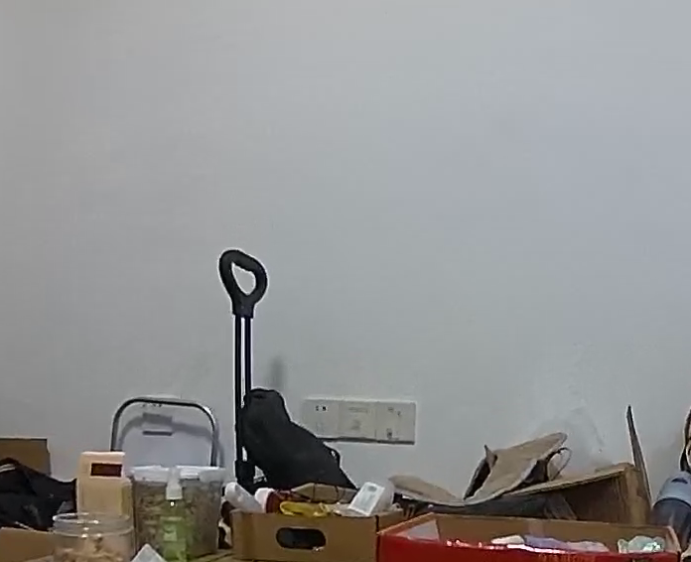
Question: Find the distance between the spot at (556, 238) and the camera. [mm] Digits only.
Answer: 1566

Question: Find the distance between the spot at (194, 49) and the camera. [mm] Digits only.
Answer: 1941

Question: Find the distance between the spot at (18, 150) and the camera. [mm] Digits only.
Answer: 2050

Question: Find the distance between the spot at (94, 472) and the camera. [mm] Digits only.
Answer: 957

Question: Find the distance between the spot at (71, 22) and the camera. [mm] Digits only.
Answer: 2100

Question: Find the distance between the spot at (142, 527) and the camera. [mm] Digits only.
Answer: 967

